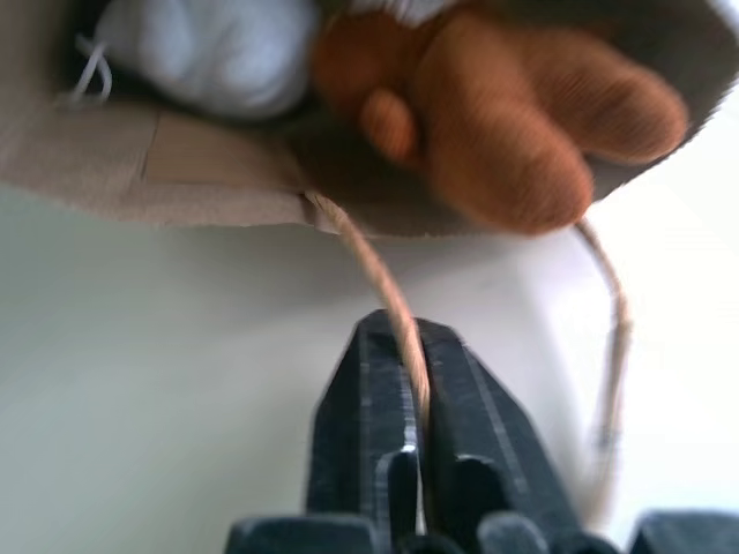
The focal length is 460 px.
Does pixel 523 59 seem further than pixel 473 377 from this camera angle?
Yes

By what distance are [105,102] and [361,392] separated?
13.0 cm

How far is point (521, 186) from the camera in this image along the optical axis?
10.9 centimetres

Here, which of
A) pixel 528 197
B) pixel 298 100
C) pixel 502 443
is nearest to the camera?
pixel 502 443

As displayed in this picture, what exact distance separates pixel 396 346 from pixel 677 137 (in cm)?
9.3

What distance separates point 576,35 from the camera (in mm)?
122

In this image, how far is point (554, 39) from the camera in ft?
0.400

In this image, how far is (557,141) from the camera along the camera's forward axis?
0.110 meters

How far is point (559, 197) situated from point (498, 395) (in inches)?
2.36

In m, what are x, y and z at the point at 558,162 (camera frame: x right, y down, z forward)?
(0.046, -0.027, 0.107)

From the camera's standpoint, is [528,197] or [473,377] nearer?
[473,377]

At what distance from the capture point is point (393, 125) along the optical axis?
126 millimetres

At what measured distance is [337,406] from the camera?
6.6 centimetres

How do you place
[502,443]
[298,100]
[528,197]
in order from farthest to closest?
[298,100] → [528,197] → [502,443]

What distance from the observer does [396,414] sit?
0.206ft

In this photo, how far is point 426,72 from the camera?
129 mm

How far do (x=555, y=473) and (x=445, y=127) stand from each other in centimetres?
9.2

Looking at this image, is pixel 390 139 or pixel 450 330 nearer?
pixel 450 330

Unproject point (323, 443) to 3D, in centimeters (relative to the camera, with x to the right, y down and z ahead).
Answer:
(-0.6, 2.2, 6.1)

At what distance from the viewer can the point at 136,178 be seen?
10.6 cm

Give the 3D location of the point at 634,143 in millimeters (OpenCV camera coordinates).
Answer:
(67, -33, 112)

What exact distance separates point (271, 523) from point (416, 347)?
0.032m
